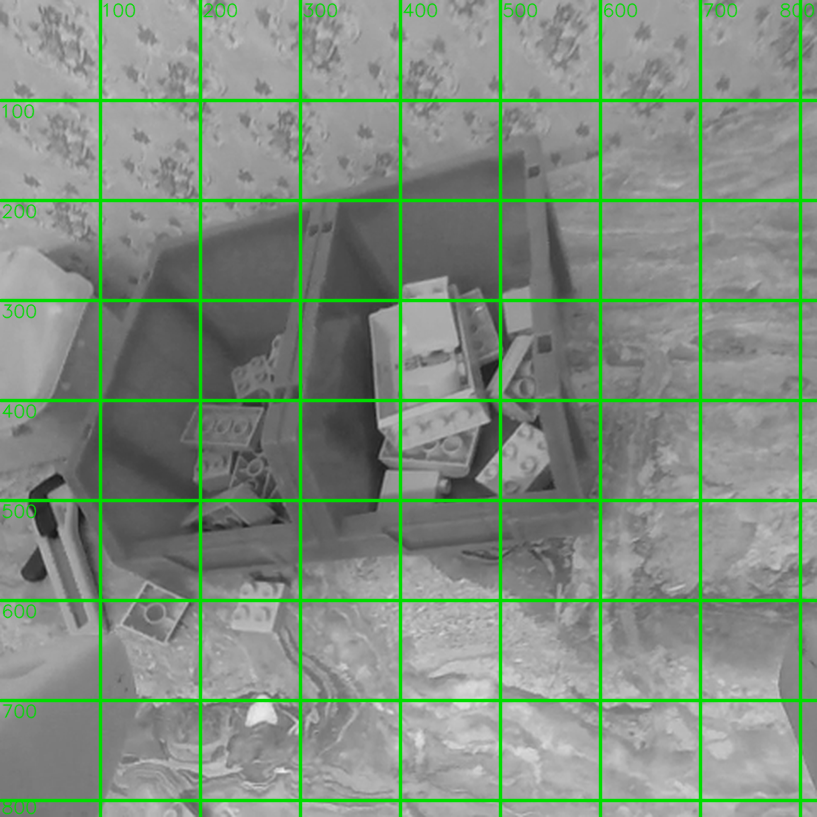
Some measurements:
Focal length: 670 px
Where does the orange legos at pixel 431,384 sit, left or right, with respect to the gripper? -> left
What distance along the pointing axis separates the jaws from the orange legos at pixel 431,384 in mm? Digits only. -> 315
